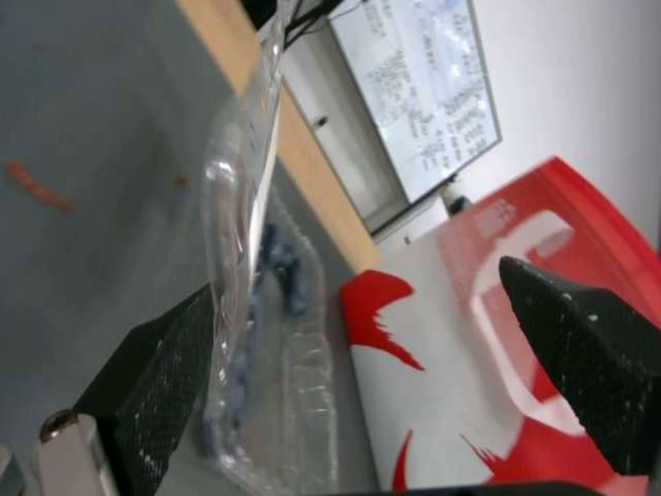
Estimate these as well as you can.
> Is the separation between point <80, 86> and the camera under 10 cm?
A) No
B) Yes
A)
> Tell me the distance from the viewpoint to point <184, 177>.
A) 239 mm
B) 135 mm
A)
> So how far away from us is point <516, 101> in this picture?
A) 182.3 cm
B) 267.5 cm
B)
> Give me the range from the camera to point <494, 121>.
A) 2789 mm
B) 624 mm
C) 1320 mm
A)
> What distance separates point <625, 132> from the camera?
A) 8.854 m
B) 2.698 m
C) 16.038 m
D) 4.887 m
B)
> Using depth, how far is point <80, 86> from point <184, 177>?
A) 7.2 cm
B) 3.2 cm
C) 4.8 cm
A)
